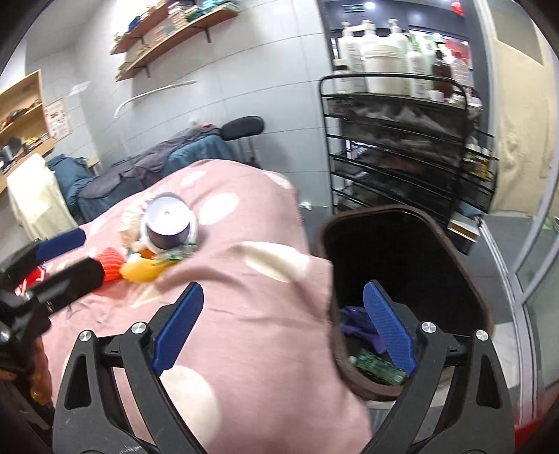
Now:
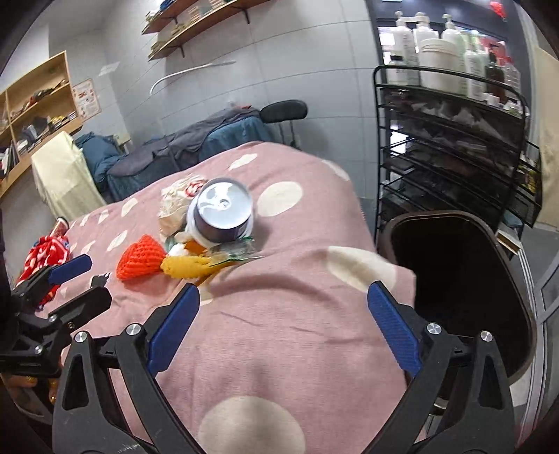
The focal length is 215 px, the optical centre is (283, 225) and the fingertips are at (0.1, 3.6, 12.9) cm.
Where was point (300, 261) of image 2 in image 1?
[220, 255]
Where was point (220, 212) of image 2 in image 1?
[164, 221]
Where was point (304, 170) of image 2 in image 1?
[242, 181]
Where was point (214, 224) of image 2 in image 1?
[158, 231]
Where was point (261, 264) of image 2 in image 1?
[191, 260]
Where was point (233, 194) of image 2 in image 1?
[175, 206]
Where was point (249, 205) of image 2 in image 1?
[188, 215]
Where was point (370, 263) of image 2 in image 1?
[283, 254]
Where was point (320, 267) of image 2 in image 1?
[237, 260]
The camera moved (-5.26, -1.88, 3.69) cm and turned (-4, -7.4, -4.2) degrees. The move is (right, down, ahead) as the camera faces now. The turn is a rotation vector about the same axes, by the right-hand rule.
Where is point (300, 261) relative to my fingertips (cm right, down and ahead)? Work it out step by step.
In image 1: (220, 255)
Lens distortion: small
With the camera's turn undone = (220, 255) rotated by (4, 7.4, 4.2) degrees = (248, 236)
Parallax in x = 248 - 300 = -52 px
Pixels from centre = 248 - 283 = -35 px
Depth = (focal length * move right - pixels from centre * move ahead) / parallax = (215 * (-5.26) - (-35) * 3.69) / (-52) = (-1130.9 - (-129.15)) / (-52) = -1001.75 / (-52) = 19.3 cm
Right of the camera = (x - centre x) * depth / focal length = (300 - 283) * 19.3 / 215 = 1.5 cm
Down from the camera = (y - centre y) * depth / focal length = (261 - 225) * 19.3 / 215 = 3.2 cm
From the fingertips = (right, down, depth) - fingertips = (1.5, 3.2, 19.3) - (0.1, 3.6, 12.9) = (1.4, -0.4, 6.4) cm
Would the fingertips close on that exact spot? no
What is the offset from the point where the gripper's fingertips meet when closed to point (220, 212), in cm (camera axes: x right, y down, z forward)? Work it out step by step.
In image 1: (164, 221)
Lens distortion: too large to triangulate
Depth by eye ≈ 23.0 cm
Right of the camera ≈ -6.9 cm
Down from the camera ≈ -1.5 cm
From the fingertips = (right, down, depth) - fingertips = (-6.9, -1.5, 23.0) - (0.1, 3.6, 12.9) = (-7.0, -5.1, 10.1) cm
Would the fingertips close on that exact spot? no
